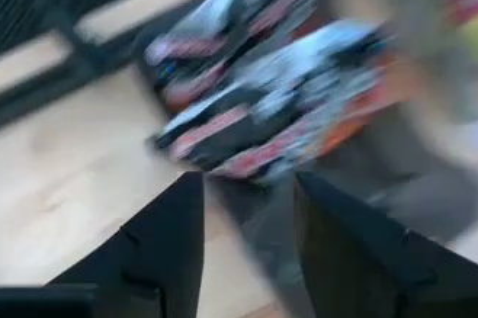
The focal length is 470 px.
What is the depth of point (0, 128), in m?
0.33
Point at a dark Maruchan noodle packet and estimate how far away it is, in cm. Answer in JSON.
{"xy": [292, 102], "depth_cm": 23.9}
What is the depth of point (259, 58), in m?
0.25
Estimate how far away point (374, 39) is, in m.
0.23
